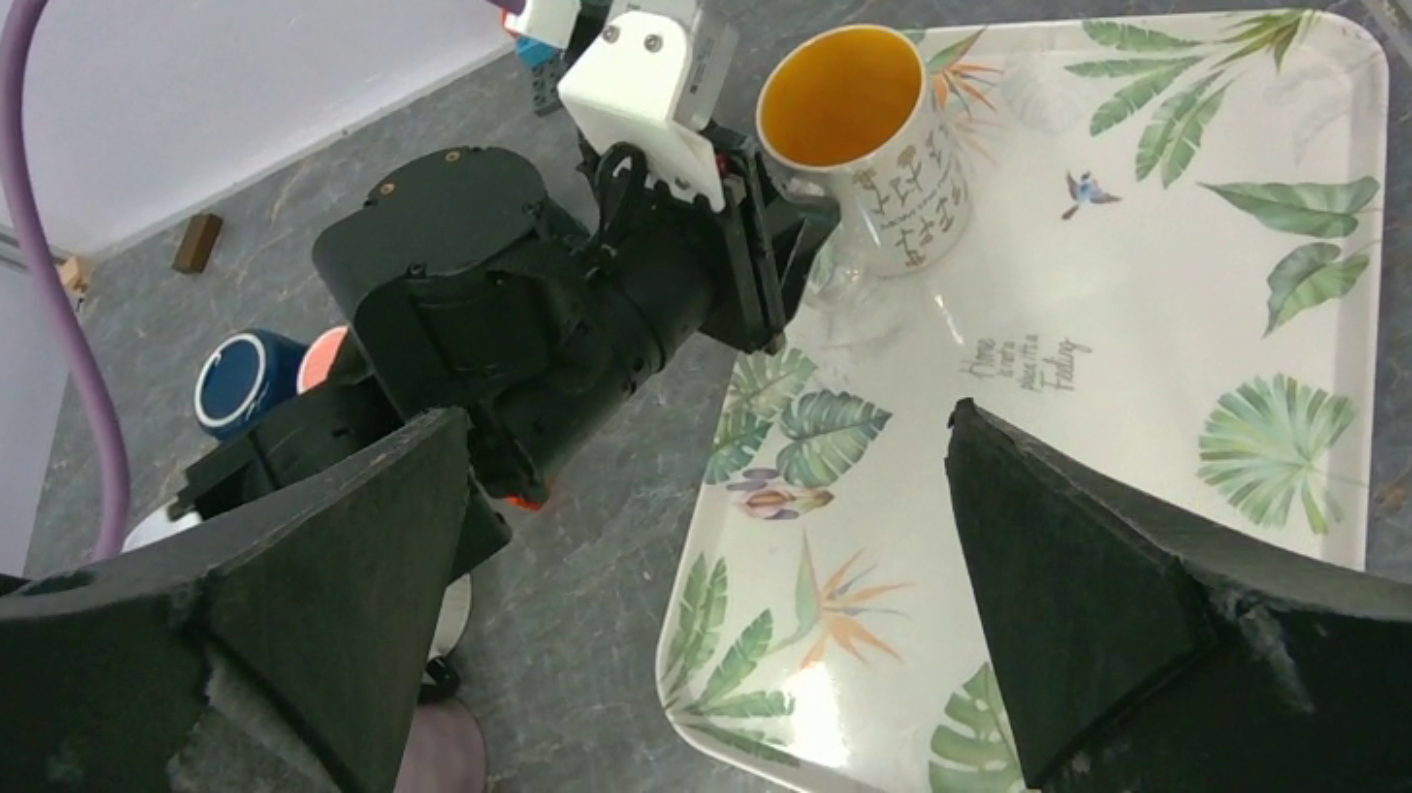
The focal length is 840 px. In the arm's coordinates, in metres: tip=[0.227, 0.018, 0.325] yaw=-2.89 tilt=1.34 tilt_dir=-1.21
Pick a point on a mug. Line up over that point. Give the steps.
Mug: pixel (848, 115)
Spot straight below the gripper: (983, 606)
Offset right in the picture ≈ -0.026 m
Offset up in the picture ≈ 0.245 m
Picture right, in the arm's axes = (cos(yaw), sin(yaw)) = (cos(-2.89), sin(-2.89)) = (-0.969, -0.249)
Picture up, in the arm's axes = (-sin(yaw), cos(yaw)) = (0.249, -0.969)
Move = offset right × picture right + offset up × picture up = -0.026 × (-0.969, -0.249) + 0.245 × (0.249, -0.969) = (0.086, -0.231) m
Goal = tip + move = (0.227, 0.018) + (0.086, -0.231) = (0.313, -0.213) m
Distance to move = √(0.086² + (-0.231)²) = 0.246 m
Lined up before the move (within 0.02 m)? 0.246 ≥ 0.02, so no
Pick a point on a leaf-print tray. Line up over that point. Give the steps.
Leaf-print tray: pixel (1145, 307)
Spot straight below the gripper: (983, 606)
Offset right in the picture ≈ 0.099 m
Offset up in the picture ≈ 0.141 m
Picture right, in the arm's axes = (cos(yaw), sin(yaw)) = (cos(-2.89), sin(-2.89)) = (-0.969, -0.249)
Picture up, in the arm's axes = (-sin(yaw), cos(yaw)) = (0.249, -0.969)
Move = offset right × picture right + offset up × picture up = 0.099 × (-0.969, -0.249) + 0.141 × (0.249, -0.969) = (-0.061, -0.161) m
Goal = tip + move = (0.227, 0.018) + (-0.061, -0.161) = (0.166, -0.143) m
Distance to move = √((-0.061)² + (-0.161)²) = 0.172 m
Lined up before the move (within 0.02 m)? 0.172 ≥ 0.02, so no
